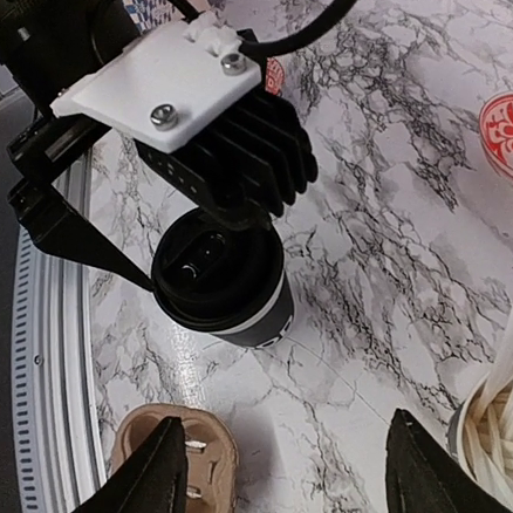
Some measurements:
**How much further along its pointing direction must the tool tip go to reach the level of the black coffee cup? No need to be exact. Spell it out.**
Fourteen centimetres

**How far to the left or right of where the gripper is pointing is the black coffee cup? No need to be exact. Spell it out.**
Left: four centimetres

